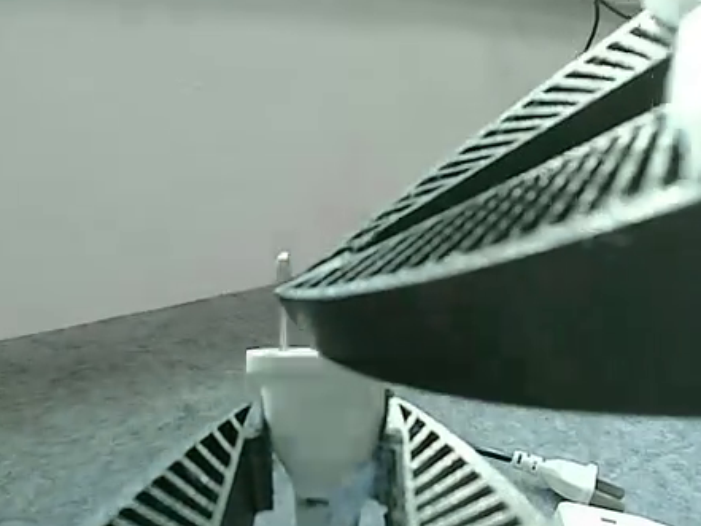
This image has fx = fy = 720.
Find how much deeper the point at (247, 102) is than the point at (15, 56) in this image.
=> 3.8 in
hey which is further back, the point at (571, 178) or the point at (134, 135)
=> the point at (134, 135)
What is the depth value of the point at (202, 145)?
=> 19.3 in
